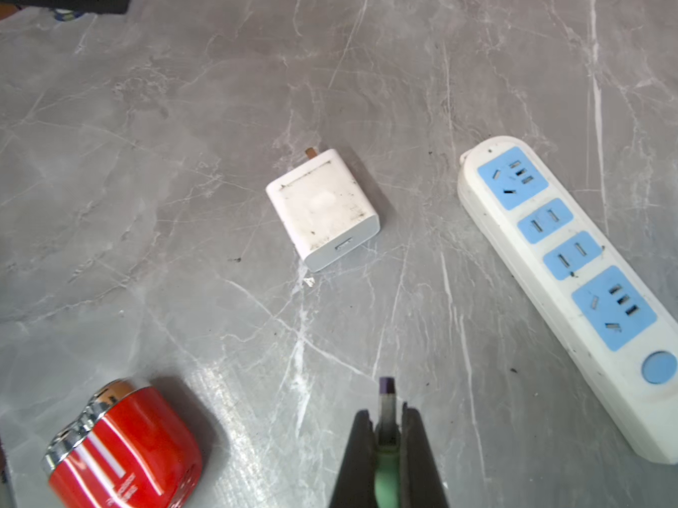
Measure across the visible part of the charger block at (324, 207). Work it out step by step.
True size ~ 5.2 cm
Endpoints: (287, 232), (359, 185)
Size in pixels = sqrt((359 - 287)**2 + (232 - 185)**2) = 86 px
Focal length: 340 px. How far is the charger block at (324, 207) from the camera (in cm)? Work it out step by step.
Depth = focal length * true size / size in pixels = 340 * 5.2 / 86 = 20.6 cm
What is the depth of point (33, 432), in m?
0.20
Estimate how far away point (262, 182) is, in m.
0.26
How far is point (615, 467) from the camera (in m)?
0.18
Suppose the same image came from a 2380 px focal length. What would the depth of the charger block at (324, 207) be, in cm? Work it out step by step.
Depth = focal length * true size / size in pixels = 2380 * 5.2 / 86 = 143.9 cm
